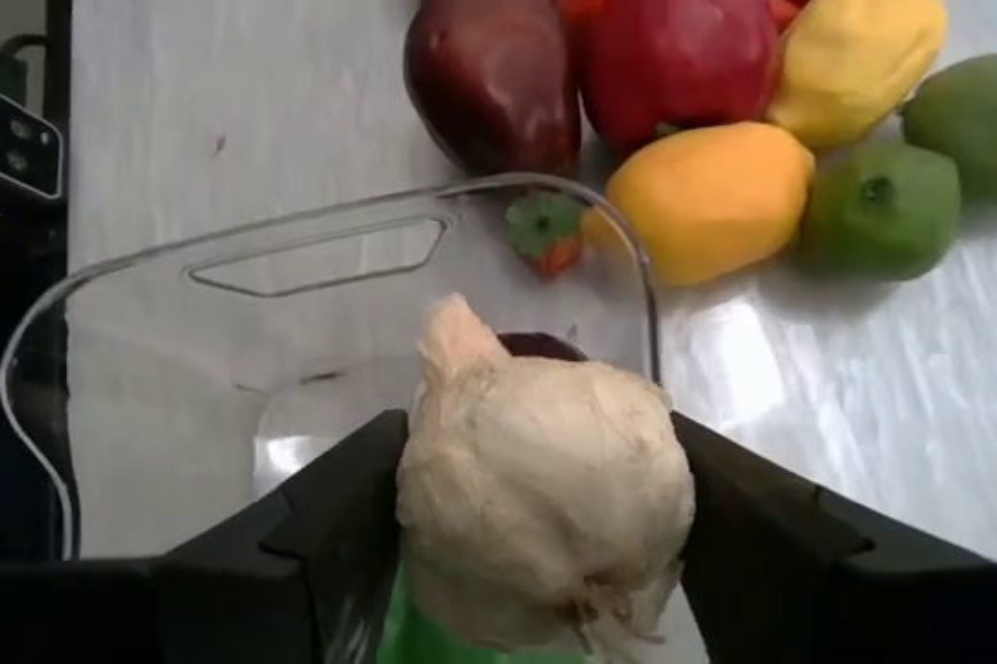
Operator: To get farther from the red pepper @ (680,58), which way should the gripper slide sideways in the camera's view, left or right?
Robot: Left.
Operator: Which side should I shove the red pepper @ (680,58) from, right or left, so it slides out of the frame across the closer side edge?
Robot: Left.
